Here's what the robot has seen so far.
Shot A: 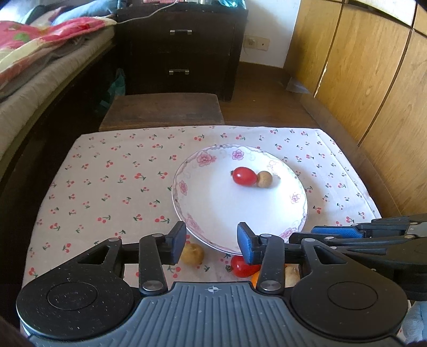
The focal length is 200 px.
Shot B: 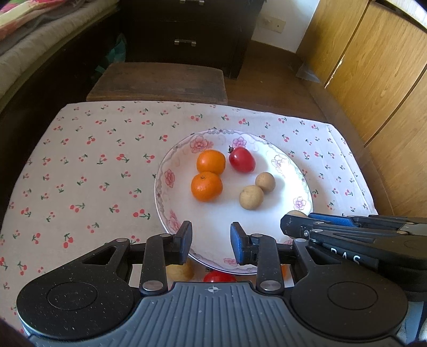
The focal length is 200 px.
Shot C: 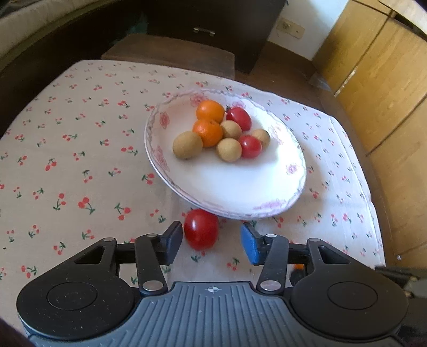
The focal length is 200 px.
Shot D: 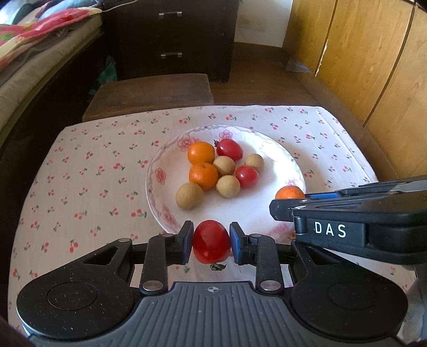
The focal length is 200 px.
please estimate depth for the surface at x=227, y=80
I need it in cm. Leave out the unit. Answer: 89.2
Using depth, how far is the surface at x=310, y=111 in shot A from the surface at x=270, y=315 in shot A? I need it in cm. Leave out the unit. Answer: 117.3
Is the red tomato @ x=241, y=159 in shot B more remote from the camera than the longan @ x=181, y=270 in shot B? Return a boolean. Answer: true
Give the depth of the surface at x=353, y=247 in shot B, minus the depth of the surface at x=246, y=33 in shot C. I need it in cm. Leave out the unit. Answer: -61.1
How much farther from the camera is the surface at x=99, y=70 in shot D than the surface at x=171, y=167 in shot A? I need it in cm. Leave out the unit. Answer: 25.8
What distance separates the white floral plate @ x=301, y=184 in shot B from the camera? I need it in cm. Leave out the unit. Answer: 23.8
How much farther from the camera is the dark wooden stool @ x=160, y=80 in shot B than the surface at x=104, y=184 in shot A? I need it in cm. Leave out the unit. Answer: 8.0
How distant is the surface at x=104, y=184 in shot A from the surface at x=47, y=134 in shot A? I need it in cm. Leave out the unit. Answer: 18.6
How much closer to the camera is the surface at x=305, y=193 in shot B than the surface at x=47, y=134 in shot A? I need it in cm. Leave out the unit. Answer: 5.6
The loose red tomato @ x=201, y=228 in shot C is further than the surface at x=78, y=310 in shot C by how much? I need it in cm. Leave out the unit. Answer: 10.7
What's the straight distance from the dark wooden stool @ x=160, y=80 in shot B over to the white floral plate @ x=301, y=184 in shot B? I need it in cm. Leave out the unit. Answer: 32.3
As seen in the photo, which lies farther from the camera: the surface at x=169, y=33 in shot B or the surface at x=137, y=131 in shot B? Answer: surface at x=169, y=33 in shot B
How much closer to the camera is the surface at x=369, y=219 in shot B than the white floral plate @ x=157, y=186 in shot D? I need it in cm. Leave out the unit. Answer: 8.9
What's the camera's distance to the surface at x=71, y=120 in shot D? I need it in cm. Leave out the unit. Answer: 42.6
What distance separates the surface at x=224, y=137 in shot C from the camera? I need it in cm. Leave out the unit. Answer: 22.6
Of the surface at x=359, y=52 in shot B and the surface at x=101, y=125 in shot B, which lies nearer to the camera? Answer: surface at x=101, y=125 in shot B
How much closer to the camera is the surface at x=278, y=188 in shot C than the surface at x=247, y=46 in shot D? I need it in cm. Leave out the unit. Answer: 83.5
